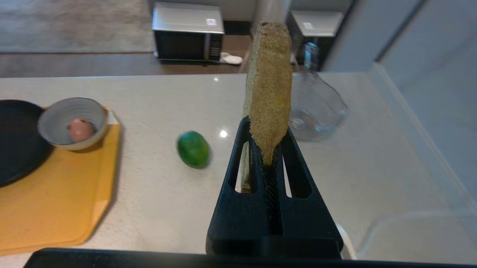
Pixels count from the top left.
Prompt: To grasp the lime at pixel (192, 146), what opening width is needed? Measure in centimeters. Leave out the unit.
Response: 6.5

